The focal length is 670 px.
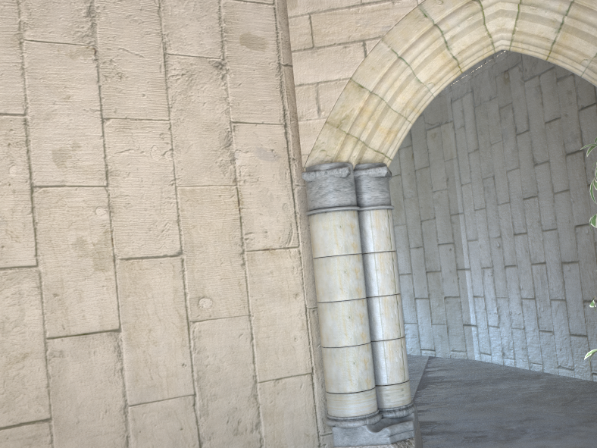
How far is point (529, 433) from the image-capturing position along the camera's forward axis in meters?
4.43

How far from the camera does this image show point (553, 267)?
6424 millimetres

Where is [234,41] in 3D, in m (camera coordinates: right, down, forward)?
(-0.34, -0.97, 3.60)

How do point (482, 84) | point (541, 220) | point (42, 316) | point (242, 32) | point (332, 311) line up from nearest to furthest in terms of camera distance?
point (42, 316) → point (332, 311) → point (242, 32) → point (541, 220) → point (482, 84)

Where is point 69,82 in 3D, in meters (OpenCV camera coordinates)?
(-1.06, -0.66, 3.17)

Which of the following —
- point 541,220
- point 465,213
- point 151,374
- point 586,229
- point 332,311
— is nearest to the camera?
point 151,374

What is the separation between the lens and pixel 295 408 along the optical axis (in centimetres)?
352

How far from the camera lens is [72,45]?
320 cm

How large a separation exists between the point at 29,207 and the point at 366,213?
1.64 m

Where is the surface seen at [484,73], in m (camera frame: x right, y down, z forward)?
(2.06, -1.67, 7.39)

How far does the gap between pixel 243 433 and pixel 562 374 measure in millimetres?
4170

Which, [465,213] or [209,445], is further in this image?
[465,213]

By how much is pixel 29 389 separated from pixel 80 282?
1.65 ft

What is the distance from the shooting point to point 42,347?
2.98 meters

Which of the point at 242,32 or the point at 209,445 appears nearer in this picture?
the point at 209,445

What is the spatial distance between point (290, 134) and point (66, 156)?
3.88ft

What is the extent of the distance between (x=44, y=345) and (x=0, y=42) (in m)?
1.35

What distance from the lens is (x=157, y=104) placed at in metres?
3.36

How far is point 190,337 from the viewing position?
3.30m

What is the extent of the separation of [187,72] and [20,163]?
93cm

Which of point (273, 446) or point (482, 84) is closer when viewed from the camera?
point (273, 446)

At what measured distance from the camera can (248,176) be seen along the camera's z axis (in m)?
3.55

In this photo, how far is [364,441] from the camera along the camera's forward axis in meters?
3.33
